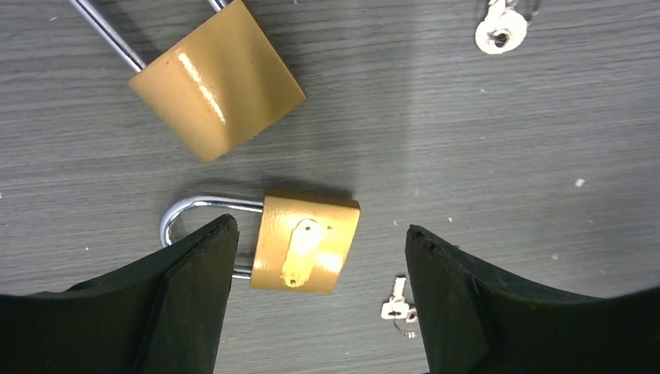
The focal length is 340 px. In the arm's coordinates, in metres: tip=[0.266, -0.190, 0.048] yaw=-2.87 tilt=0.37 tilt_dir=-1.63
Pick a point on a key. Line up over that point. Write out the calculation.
Key: pixel (394, 309)
Where the gripper would land: (317, 198)
Error right in the picture ~ 0.056 m
Error up in the picture ~ -0.105 m
Picture right, in the arm's axes = (cos(yaw), sin(yaw)) = (cos(-2.87), sin(-2.87)) = (-0.963, -0.268)
Picture up, in the arm's axes = (-sin(yaw), cos(yaw)) = (0.268, -0.963)
Move = error right * picture right + error up * picture up = 0.056 * (-0.963, -0.268) + (-0.105) * (0.268, -0.963) = (-0.082, 0.086) m
Goal = tip + move = (0.266, -0.190) + (-0.082, 0.086) = (0.184, -0.104) m
Length of the move = sqrt((-0.082)**2 + 0.086**2) = 0.119 m
Lined up before the move (within 0.02 m)? 0.119 >= 0.02, so no
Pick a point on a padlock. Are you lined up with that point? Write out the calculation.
Padlock: pixel (219, 87)
Where the gripper would land: (317, 198)
Error right in the picture ~ -0.039 m
Error up in the picture ~ 0.059 m
Picture right, in the arm's axes = (cos(yaw), sin(yaw)) = (cos(-2.87), sin(-2.87)) = (-0.963, -0.268)
Picture up, in the arm's axes = (-sin(yaw), cos(yaw)) = (0.268, -0.963)
Move = error right * picture right + error up * picture up = -0.039 * (-0.963, -0.268) + 0.059 * (0.268, -0.963) = (0.053, -0.046) m
Goal = tip + move = (0.266, -0.190) + (0.053, -0.046) = (0.319, -0.236) m
Length of the move = sqrt(0.053**2 + (-0.046)**2) = 0.070 m
Lined up (within 0.02 m)? 0.070 >= 0.02, so no
